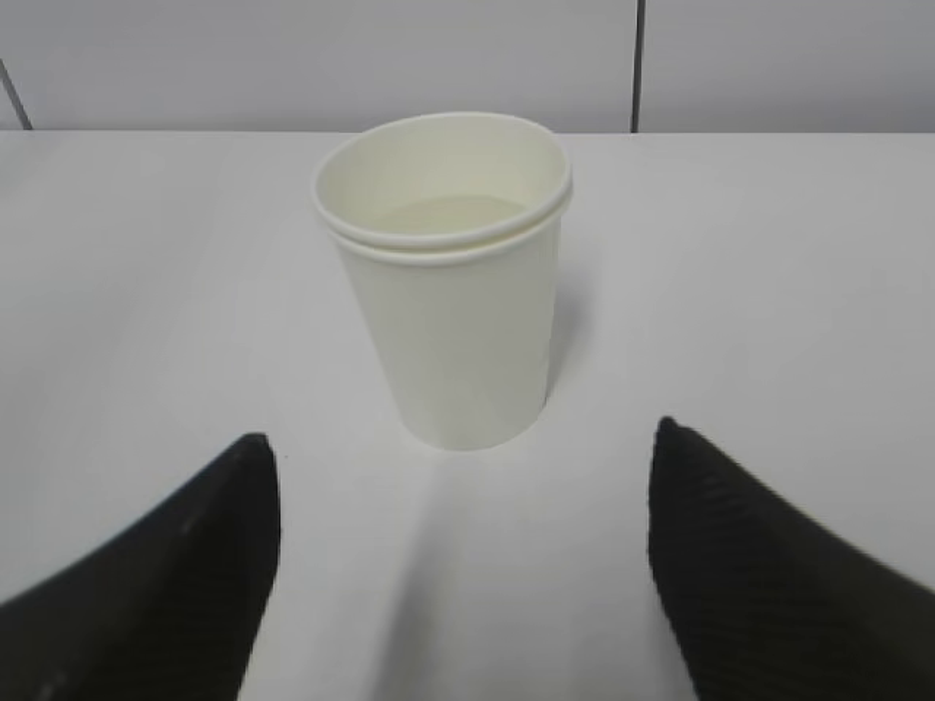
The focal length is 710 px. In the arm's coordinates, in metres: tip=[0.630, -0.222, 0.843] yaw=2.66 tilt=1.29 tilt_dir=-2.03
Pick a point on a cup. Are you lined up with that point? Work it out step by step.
Cup: at (440, 208)
Where the gripper would land if it went straight down: (491, 694)
Gap right in the picture ≈ -0.007 m
Gap up in the picture ≈ 0.128 m
Picture right, in the arm's axes = (cos(yaw), sin(yaw)) = (cos(2.66), sin(2.66)) = (-0.886, 0.463)
Picture up, in the arm's axes = (-sin(yaw), cos(yaw)) = (-0.463, -0.886)
Move = gap right × picture right + gap up × picture up = -0.007 × (-0.886, 0.463) + 0.128 × (-0.463, -0.886) = (-0.053, -0.117) m
Target = tip + move = (0.630, -0.222) + (-0.053, -0.117) = (0.577, -0.339) m
Distance to move = √((-0.053)² + (-0.117)²) = 0.128 m
Lined up (within 0.02 m)? 0.128 ≥ 0.02, so no
